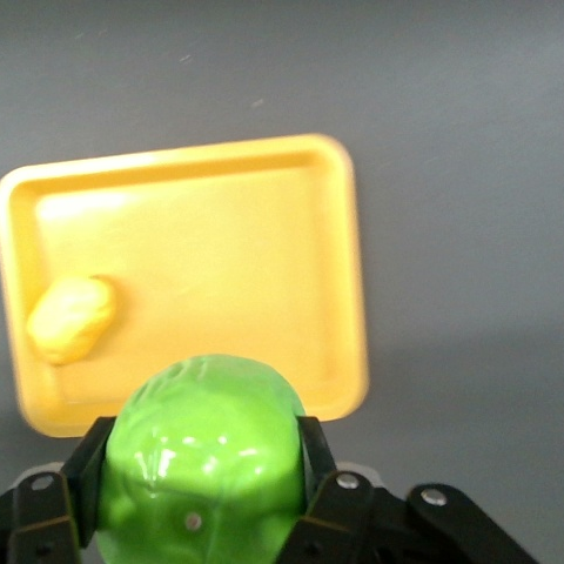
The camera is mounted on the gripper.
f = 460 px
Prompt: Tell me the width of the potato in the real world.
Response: 7 cm

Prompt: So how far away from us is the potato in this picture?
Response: 42 cm

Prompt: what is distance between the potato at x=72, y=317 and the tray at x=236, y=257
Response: 16 cm

